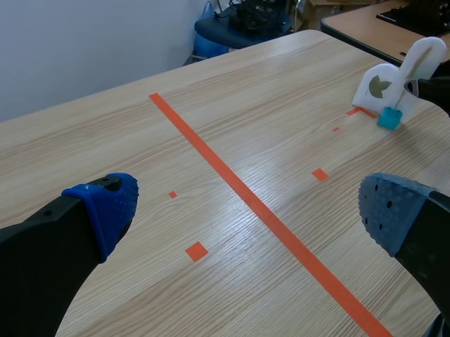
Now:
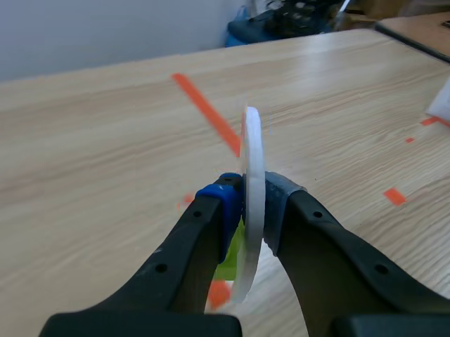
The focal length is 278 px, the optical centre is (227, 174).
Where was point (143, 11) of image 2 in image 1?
[113, 24]
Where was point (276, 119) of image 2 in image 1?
[234, 124]
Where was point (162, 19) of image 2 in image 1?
[132, 28]
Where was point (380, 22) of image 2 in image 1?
[324, 19]
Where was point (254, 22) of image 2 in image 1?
[219, 18]
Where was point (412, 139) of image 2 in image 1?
[338, 128]
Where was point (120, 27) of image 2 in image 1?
[94, 42]
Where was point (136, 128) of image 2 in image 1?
[127, 145]
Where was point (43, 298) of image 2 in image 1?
hidden
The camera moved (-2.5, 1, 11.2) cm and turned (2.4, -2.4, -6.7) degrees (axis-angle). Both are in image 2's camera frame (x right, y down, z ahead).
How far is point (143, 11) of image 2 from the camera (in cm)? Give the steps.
In image 1: (113, 24)
Lens distortion: small
Corrected for the turn = (113, 24) rotated by (-2.4, 2.4, 6.7) degrees = (145, 30)
Shift in y = 30 − 11 = 19 px
Pixels from centre = 30 − 174 = -144 px
Depth = (focal length × move down − pixels from centre × move ahead) / shift = (278 × 1 − (-144) × 11.2) / 19 = (278 − (-1612.8)) / 19 = 1890.8 / 19 = 99.5 cm
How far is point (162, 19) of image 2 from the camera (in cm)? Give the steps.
In image 1: (132, 28)
Lens distortion: small
Corrected for the turn = (132, 28) rotated by (-2.4, 2.4, 6.7) degrees = (163, 35)
Shift in y = 35 − 19 = 16 px
Pixels from centre = 35 − 174 = -139 px
Depth = (focal length × move down − pixels from centre × move ahead) / shift = (278 × 1 − (-139) × 11.2) / 16 = (278 − (-1556.8)) / 16 = 1834.8 / 16 = 114.7 cm
